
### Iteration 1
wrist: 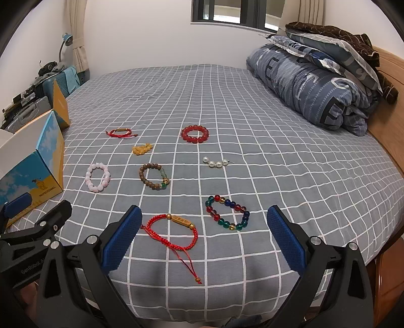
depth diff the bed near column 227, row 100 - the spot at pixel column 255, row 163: 13 inches
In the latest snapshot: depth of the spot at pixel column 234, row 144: 14 inches
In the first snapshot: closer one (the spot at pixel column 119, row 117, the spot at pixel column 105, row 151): The spot at pixel column 105, row 151

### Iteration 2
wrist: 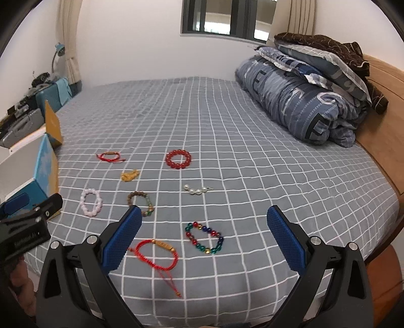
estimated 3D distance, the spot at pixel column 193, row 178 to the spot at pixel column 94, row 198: 10 inches

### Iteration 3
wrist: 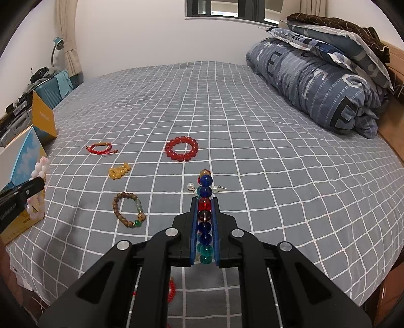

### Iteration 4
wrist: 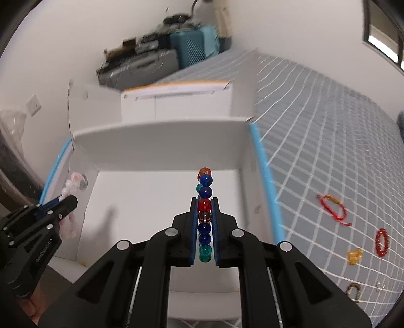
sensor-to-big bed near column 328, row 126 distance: 17 inches
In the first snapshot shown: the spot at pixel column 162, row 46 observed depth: 36 inches
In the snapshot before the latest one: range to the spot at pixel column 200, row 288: 5 inches
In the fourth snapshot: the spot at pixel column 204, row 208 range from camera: 4 inches
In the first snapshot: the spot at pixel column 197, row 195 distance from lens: 10 inches
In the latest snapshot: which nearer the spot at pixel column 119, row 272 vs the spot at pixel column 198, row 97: The spot at pixel column 119, row 272
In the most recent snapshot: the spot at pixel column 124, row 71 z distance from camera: 22 inches
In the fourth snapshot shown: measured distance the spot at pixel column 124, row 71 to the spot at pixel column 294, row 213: 33 inches
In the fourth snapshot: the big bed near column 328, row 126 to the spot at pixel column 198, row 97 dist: 18 inches
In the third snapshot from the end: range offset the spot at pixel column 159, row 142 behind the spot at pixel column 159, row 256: 10 inches
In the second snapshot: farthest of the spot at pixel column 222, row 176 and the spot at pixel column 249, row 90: The spot at pixel column 249, row 90
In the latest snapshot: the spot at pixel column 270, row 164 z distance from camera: 12 inches
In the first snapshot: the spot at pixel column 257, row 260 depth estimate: 7 inches
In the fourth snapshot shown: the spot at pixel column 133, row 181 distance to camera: 11 inches
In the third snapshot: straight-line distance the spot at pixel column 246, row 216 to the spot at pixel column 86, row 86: 52 inches
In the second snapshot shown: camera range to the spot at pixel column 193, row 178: 14 inches
